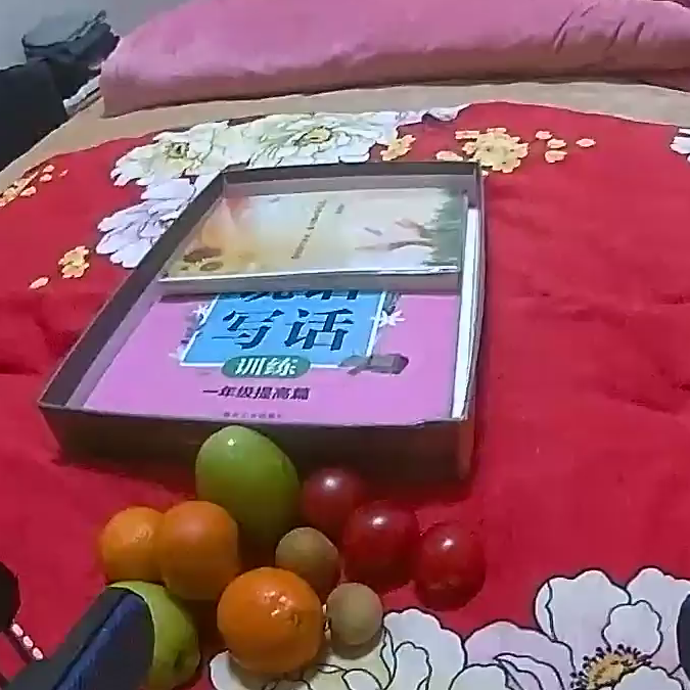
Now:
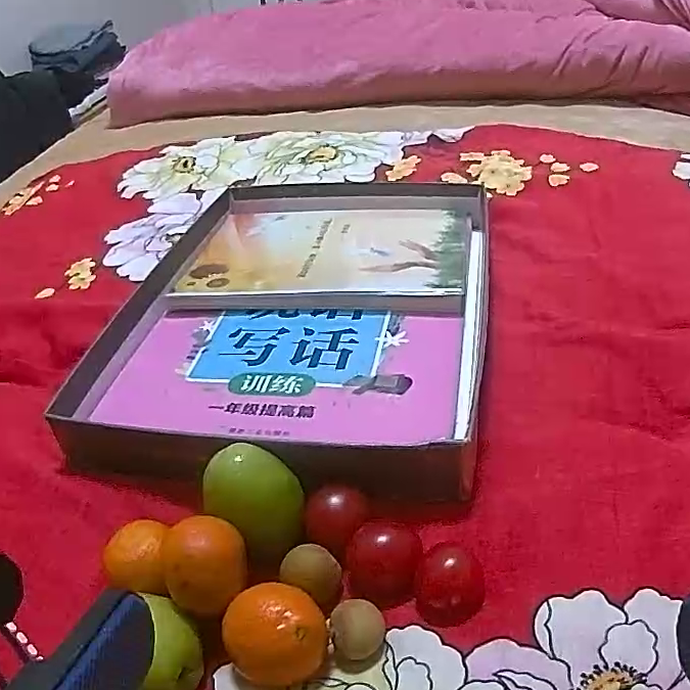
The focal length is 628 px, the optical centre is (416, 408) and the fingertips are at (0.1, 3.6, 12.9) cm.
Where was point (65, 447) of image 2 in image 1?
[60, 436]
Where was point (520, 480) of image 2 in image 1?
[520, 458]
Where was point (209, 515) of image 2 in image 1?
[202, 500]
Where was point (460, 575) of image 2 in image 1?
[459, 556]
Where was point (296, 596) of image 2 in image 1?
[292, 581]
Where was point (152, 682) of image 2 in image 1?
[150, 676]
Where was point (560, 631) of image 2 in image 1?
[562, 612]
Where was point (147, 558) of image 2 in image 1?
[141, 545]
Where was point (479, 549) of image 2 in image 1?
[478, 529]
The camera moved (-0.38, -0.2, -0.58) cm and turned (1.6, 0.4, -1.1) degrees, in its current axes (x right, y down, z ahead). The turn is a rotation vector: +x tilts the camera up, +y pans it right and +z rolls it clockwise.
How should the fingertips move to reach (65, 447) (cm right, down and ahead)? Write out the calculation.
Match in image 1: (60, 436)
Lens distortion: too large to triangulate
Depth by eye ≈ 30.8 cm
Right of the camera ≈ -19.4 cm
Down from the camera ≈ 2.1 cm
Offset = (right, down, depth) - fingertips = (-19.4, 2.1, 30.8) - (0.1, 3.6, 12.9) = (-19.5, -1.5, 17.9) cm
Is that point where the fingertips would close? no
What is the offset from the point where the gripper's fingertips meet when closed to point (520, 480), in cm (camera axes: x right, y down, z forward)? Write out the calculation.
Match in image 1: (520, 458)
Lens distortion: small
With the camera's turn undone = (520, 458) rotated by (-1.6, -0.4, 1.1) degrees = (515, 478)
Disparity in x = 515 - 520 = -5 px, too small to triangulate
Depth by eye ≈ 29.2 cm
Right of the camera = (x - centre x) · depth / focal length = (520 - 416) · 29.2 / 628 = 4.8 cm
Down from the camera = (y - centre y) · depth / focal length = (480 - 408) · 29.2 / 628 = 3.3 cm
Offset = (right, down, depth) - fingertips = (4.8, 3.3, 29.2) - (0.1, 3.6, 12.9) = (4.7, -0.3, 16.3) cm
Is that point where the fingertips would close? no
